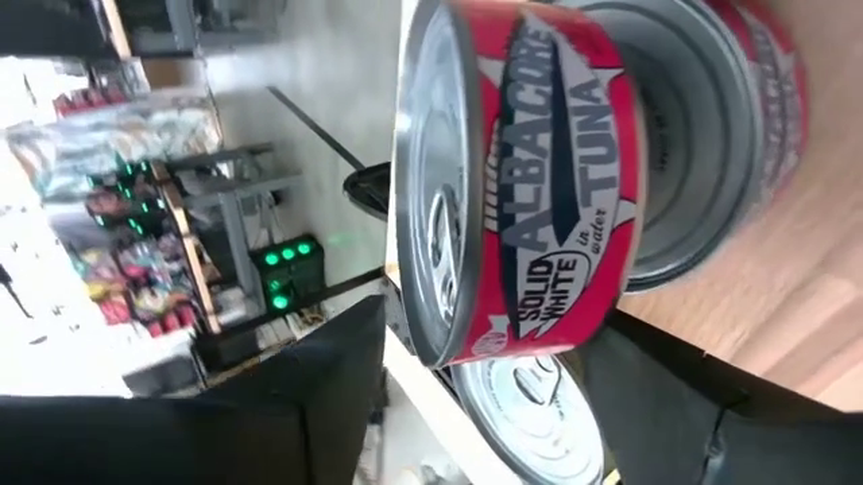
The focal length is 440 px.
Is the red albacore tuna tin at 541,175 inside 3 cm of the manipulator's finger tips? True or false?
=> false
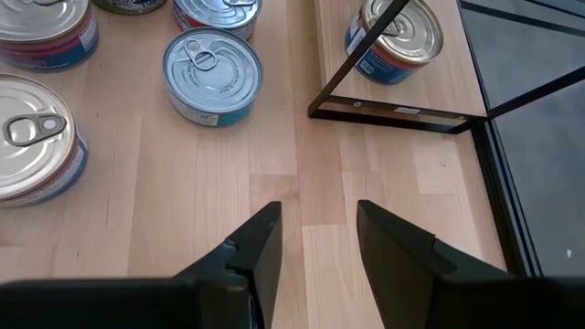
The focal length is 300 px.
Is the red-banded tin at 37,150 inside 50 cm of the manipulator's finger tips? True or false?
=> true
